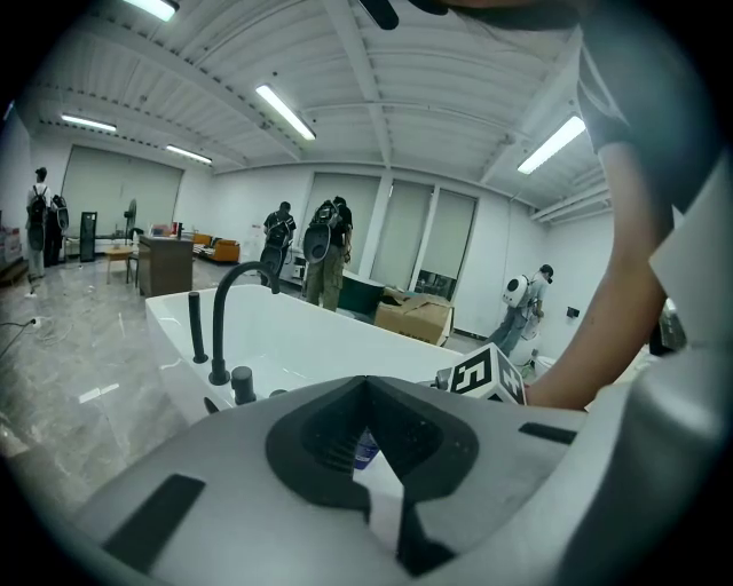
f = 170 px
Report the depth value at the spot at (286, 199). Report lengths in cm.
365.2 centimetres

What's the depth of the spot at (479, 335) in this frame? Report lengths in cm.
321.9 centimetres

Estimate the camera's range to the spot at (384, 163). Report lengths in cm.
284.4 centimetres

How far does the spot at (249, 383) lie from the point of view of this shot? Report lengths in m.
0.311 metres

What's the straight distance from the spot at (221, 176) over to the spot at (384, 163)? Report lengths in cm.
505.9 centimetres

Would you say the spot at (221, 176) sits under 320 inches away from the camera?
Yes

